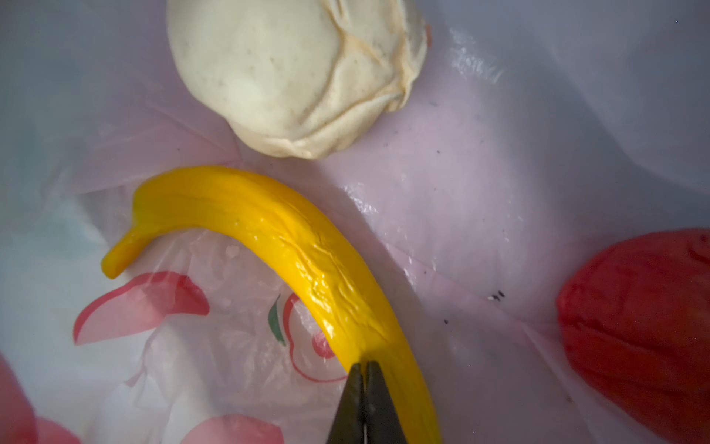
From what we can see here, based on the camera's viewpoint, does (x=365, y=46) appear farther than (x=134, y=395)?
No

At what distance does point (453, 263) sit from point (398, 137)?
0.063m

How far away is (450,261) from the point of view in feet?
0.399

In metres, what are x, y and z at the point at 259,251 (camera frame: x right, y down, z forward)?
(-0.043, 0.008, 0.105)

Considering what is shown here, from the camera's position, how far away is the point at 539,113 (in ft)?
0.381

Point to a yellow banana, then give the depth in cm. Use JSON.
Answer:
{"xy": [269, 230], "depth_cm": 10.2}

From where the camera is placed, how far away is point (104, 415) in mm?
137

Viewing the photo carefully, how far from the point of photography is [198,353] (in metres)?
0.134

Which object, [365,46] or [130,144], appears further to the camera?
[130,144]

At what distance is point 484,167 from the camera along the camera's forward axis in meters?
0.119

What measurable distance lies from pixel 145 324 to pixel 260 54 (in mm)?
146

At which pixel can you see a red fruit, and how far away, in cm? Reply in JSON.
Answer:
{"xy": [645, 326], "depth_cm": 7.9}

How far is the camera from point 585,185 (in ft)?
0.380

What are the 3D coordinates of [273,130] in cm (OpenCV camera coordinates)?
(-2.7, -2.9, 7.6)

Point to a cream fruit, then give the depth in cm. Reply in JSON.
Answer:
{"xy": [292, 73], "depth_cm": 6.7}

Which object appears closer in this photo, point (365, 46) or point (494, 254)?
point (365, 46)

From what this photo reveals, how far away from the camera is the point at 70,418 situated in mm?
137

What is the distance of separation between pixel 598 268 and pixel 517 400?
6.9 cm

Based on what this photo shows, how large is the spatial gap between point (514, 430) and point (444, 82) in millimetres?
161

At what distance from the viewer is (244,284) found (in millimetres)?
131
